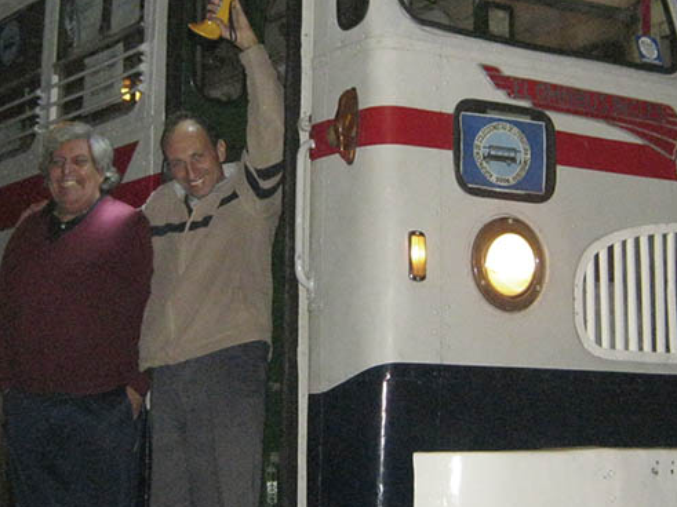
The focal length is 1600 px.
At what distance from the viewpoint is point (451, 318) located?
5.24 m

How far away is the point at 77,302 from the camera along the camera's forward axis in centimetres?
564

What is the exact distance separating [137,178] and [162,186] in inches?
23.8

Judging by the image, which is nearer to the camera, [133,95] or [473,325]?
[473,325]

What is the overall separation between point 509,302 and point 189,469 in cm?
121

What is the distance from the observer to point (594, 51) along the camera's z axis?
6025mm

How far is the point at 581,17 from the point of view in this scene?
19.8ft

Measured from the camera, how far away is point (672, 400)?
5.70m

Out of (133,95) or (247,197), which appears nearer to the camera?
(247,197)

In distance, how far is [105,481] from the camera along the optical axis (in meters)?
5.74

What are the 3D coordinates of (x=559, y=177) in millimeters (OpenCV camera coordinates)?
(765, -266, 5558)

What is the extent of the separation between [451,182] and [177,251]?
38.3 inches

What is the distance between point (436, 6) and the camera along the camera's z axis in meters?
5.58

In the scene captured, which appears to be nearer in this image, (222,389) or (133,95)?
(222,389)

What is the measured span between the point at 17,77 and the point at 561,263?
9.97 feet

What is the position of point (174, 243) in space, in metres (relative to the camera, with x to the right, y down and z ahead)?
(-0.56, -0.04, 5.50)

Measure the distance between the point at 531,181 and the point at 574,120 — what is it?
0.32m

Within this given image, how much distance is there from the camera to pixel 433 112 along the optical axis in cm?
530

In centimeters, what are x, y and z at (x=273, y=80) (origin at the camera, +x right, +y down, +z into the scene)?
(-22, -58, 535)

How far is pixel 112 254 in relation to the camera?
221 inches

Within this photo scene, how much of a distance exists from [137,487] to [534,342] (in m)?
1.63
